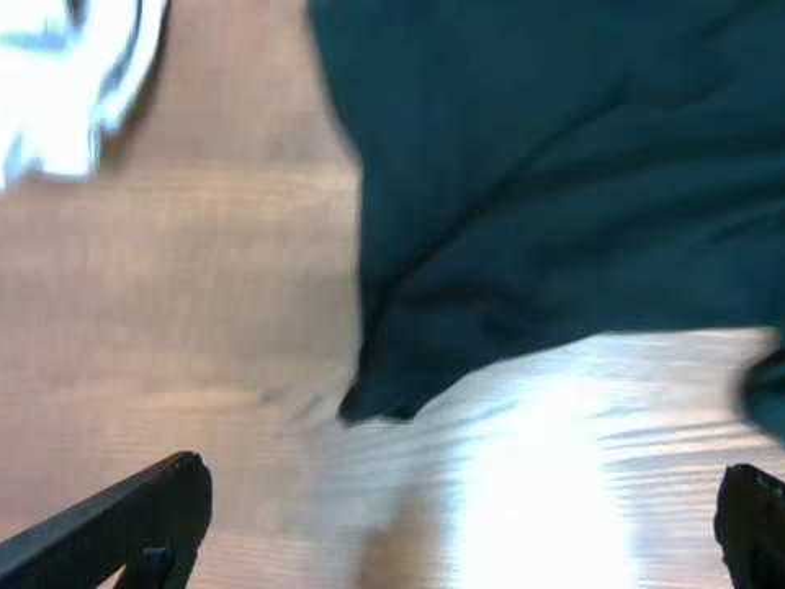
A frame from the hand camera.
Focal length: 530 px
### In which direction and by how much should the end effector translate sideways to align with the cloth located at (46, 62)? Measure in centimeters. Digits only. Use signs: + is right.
-23.4

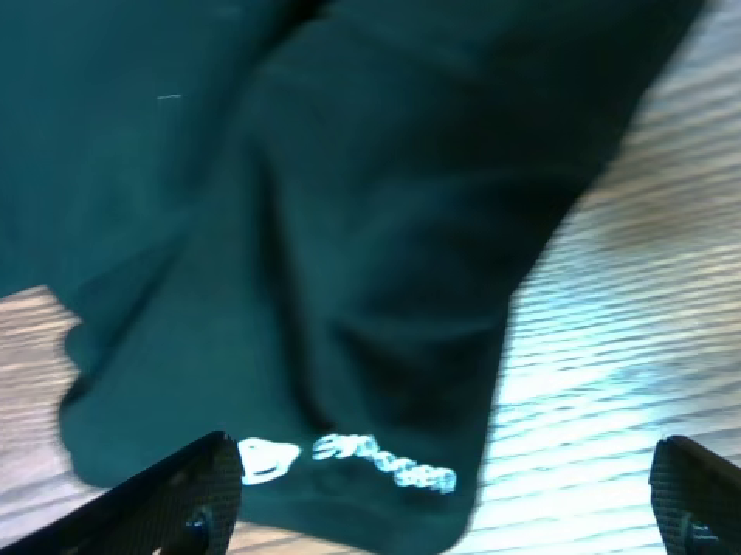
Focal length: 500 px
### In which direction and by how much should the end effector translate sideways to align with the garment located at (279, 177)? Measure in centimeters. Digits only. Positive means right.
-4.6

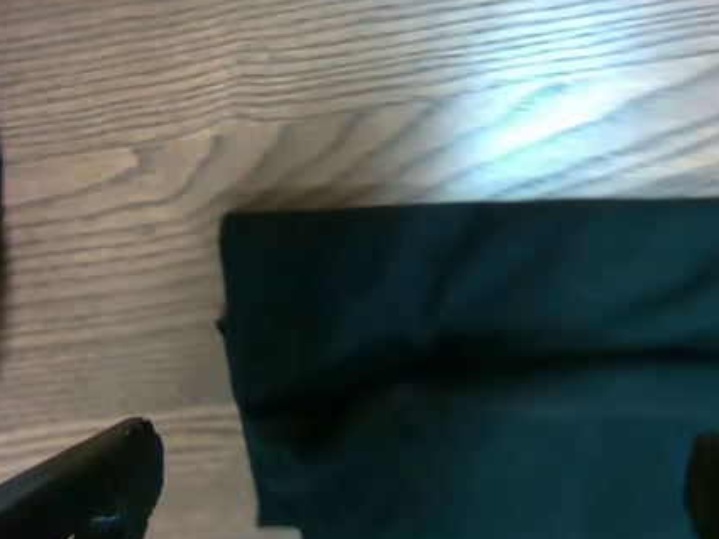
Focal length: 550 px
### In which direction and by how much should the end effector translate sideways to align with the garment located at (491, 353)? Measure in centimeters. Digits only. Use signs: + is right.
+2.7

